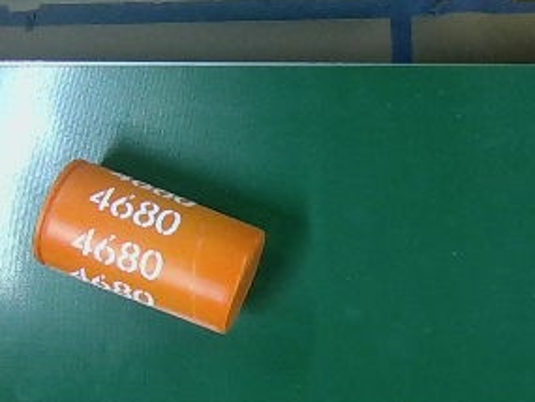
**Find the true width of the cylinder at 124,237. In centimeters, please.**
Somewhere near 4.6 cm.

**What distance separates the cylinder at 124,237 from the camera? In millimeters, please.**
The camera is 345 mm from the cylinder at 124,237.

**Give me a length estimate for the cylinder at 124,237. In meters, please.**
Approximately 0.087 m.

